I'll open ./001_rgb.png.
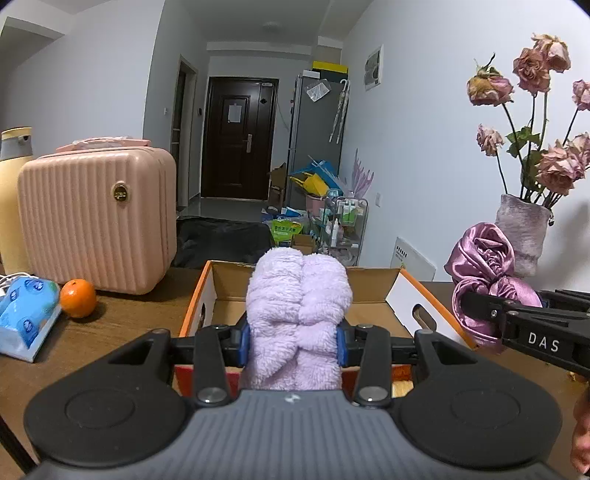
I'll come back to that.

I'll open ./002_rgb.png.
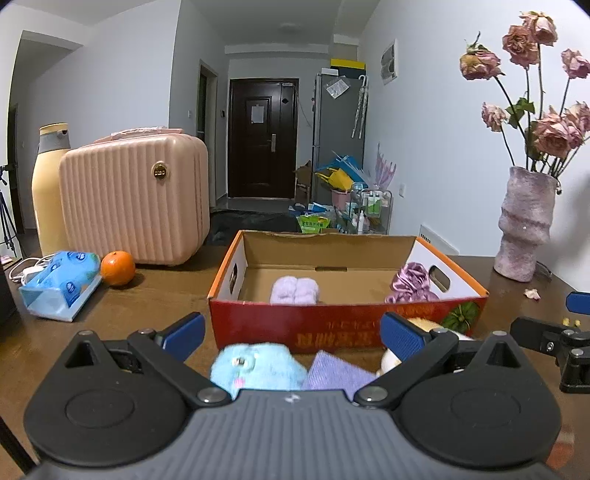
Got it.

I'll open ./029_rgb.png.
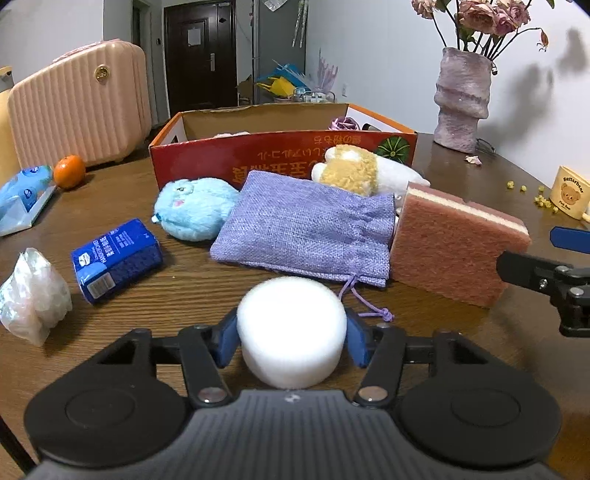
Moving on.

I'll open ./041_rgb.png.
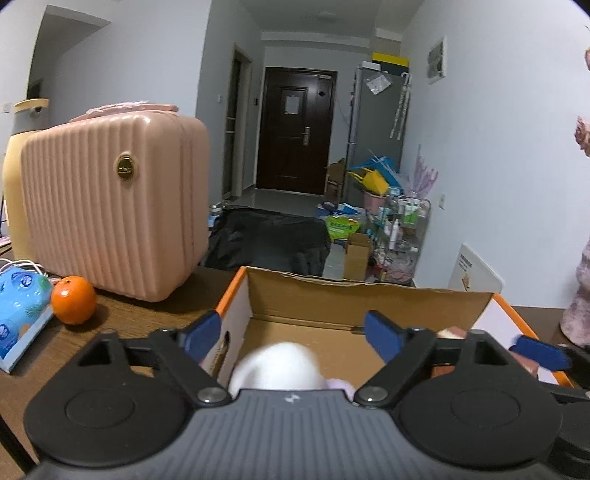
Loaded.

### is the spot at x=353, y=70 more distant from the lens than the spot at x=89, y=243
Yep

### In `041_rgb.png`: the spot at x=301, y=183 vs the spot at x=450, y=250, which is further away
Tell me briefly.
The spot at x=301, y=183, it's more distant.

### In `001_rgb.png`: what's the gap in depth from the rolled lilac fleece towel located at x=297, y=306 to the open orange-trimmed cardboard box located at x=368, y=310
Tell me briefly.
Looks like 13.1 inches.

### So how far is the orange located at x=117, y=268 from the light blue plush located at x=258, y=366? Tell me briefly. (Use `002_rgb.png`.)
Roughly 12.2 inches.

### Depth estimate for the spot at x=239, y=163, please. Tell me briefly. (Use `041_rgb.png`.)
The depth is 149.0 inches.

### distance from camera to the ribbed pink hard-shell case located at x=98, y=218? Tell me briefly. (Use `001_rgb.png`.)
Maybe 13.4 inches.

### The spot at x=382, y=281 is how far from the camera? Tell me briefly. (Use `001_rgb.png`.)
18.5 inches, roughly.

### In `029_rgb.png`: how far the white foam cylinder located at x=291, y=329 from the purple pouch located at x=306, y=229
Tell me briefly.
That's roughly 3.6 inches.

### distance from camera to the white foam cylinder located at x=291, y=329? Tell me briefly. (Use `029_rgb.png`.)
That's 4.9 inches.

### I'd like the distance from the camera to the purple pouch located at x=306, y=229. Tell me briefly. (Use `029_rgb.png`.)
Depth: 7.8 inches.

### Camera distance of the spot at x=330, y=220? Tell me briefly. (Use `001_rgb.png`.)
It's about 85.2 inches away.

